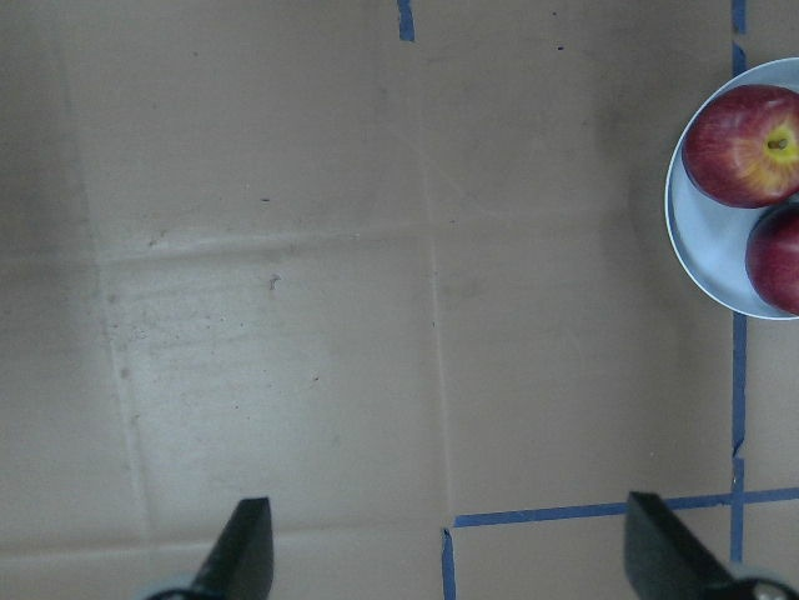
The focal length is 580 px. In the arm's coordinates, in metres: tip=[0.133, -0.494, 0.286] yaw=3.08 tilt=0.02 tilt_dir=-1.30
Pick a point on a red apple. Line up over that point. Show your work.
Red apple: at (742, 140)
Spot straight below the gripper: (421, 340)
Error right in the picture ≈ 0.199 m
Error up in the picture ≈ 0.133 m
Picture right, in the arm's axes = (cos(yaw), sin(yaw)) = (cos(3.08), sin(3.08)) = (-0.998, 0.062)
Picture up, in the arm's axes = (-sin(yaw), cos(yaw)) = (-0.062, -0.998)
Move = error right · picture right + error up · picture up = 0.199 · (-0.998, 0.062) + 0.133 · (-0.062, -0.998) = (-0.207, -0.120) m
Goal = tip + move = (0.133, -0.494) + (-0.207, -0.120) = (-0.074, -0.614) m
Length of the move = √((-0.207)² + (-0.120)²) = 0.239 m
Already lined up (within 0.02 m)? 0.239 ≥ 0.02, so no
